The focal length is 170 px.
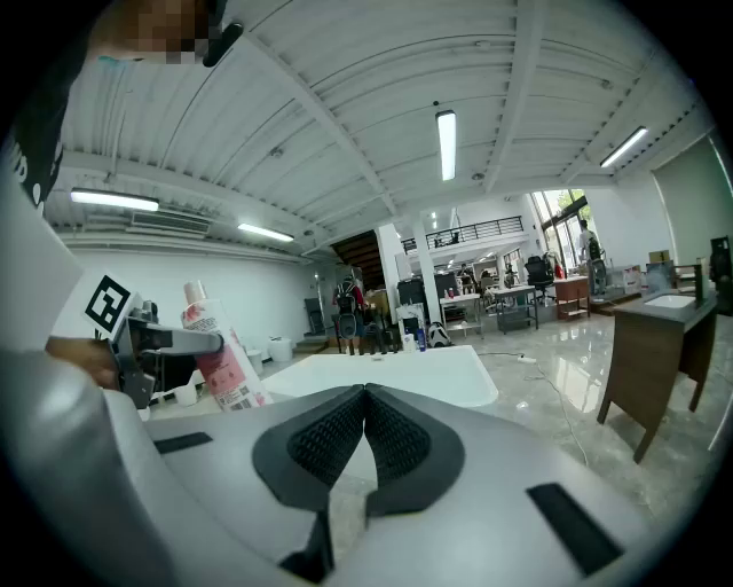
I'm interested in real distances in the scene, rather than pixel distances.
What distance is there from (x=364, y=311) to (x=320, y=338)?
1.831m

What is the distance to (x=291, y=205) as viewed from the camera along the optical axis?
256.9 cm

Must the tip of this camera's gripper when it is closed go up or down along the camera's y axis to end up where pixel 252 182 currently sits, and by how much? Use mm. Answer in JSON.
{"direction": "up", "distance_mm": 1510}

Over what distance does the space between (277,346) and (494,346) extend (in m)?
4.011

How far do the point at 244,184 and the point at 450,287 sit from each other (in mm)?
3821

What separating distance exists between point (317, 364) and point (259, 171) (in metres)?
2.308

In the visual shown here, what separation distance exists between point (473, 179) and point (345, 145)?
185.4 cm

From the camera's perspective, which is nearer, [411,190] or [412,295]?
[411,190]

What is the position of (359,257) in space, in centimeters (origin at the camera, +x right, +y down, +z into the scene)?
(-25.2, -100.3, 468.5)

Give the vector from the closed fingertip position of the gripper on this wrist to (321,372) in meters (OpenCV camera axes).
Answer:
(-0.358, 0.556, 1.146)

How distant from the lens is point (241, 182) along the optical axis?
170.8 centimetres

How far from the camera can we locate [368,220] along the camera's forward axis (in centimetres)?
346.5

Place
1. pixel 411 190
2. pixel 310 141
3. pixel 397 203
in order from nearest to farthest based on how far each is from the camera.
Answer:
pixel 310 141 → pixel 411 190 → pixel 397 203

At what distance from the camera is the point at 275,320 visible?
387.6 centimetres

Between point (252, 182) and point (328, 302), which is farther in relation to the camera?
point (328, 302)

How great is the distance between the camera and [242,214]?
7.740 feet

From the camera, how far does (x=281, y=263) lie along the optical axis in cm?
428.5

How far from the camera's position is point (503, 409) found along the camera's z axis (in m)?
0.975

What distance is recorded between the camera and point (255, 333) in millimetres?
3358

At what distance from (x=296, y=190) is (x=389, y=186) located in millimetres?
1495

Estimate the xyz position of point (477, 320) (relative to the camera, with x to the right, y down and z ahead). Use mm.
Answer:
(2105, 515, 3006)

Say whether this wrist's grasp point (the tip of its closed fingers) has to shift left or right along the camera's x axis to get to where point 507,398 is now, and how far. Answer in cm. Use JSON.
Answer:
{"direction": "right", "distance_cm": 116.8}

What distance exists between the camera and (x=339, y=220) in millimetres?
3482

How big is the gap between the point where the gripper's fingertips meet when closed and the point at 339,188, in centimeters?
289.7

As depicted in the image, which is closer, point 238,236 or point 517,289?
point 517,289

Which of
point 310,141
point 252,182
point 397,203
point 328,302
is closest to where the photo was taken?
point 310,141

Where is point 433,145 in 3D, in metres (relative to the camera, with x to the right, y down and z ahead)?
(0.837, -1.909, 1.733)
